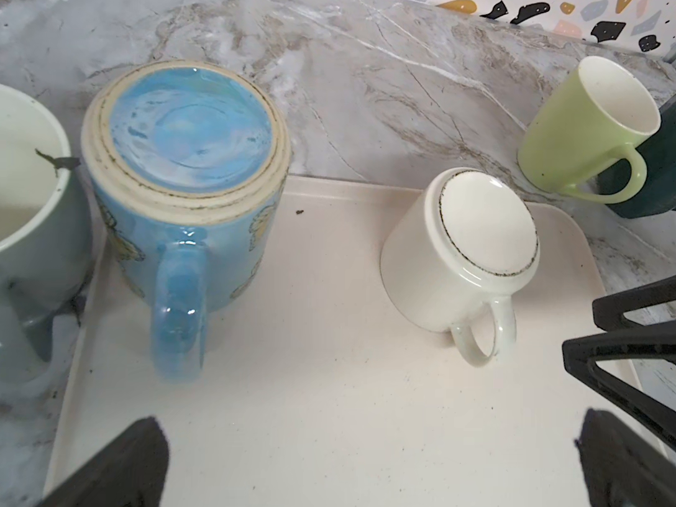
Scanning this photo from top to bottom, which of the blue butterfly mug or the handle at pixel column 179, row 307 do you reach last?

the handle

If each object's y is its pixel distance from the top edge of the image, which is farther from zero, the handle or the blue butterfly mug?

the handle

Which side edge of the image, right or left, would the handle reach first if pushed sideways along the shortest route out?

left

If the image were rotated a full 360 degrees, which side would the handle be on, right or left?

left

